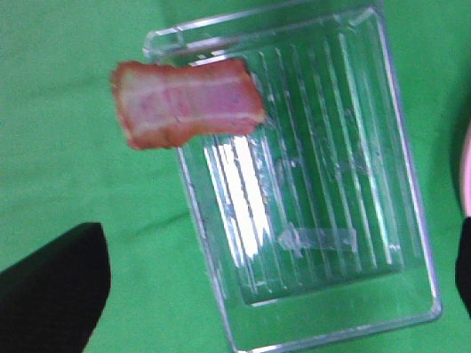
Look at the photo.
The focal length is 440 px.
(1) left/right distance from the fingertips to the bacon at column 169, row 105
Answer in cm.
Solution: My estimate is 6 cm left.
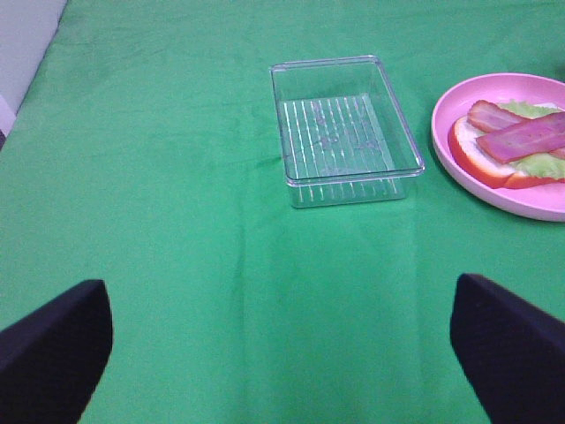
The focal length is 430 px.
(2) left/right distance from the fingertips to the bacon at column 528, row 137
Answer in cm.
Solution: My estimate is 26 cm right.
